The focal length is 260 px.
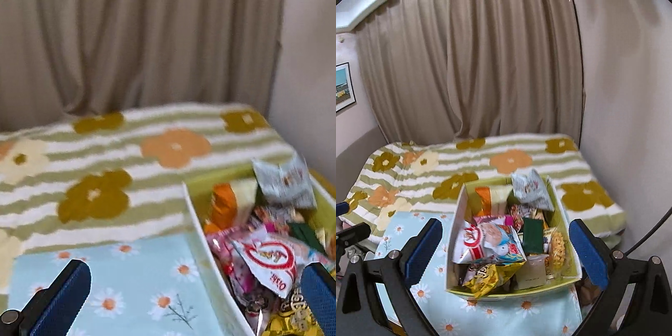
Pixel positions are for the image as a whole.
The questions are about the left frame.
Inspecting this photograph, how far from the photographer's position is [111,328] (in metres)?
0.361

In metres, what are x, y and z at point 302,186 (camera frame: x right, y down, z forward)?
(0.239, 0.029, 0.416)

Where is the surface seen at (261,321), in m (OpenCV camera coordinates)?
(0.121, 0.204, 0.281)

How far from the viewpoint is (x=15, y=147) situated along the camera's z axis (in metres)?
1.112

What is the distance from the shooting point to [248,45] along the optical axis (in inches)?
51.75

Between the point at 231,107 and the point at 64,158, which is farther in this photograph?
the point at 231,107

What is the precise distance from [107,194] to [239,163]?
0.520 metres

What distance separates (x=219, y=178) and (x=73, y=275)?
0.387 metres

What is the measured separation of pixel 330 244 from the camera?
36.1 centimetres

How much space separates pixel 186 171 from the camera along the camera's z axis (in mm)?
975

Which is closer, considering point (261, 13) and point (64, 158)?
point (64, 158)

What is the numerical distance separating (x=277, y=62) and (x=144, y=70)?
30.21 inches

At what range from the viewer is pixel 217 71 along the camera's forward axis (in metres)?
1.435

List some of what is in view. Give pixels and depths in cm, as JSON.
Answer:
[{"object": "daisy-print cloth", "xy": [130, 332], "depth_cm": 35.4}, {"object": "striped flower blanket", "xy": [38, 186], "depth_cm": 92.9}]

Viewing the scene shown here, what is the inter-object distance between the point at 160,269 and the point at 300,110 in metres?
1.130

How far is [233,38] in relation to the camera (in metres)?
1.330

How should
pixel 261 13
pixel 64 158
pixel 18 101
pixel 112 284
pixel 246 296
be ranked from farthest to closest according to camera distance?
pixel 18 101
pixel 261 13
pixel 64 158
pixel 112 284
pixel 246 296

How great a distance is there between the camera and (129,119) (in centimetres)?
126.8
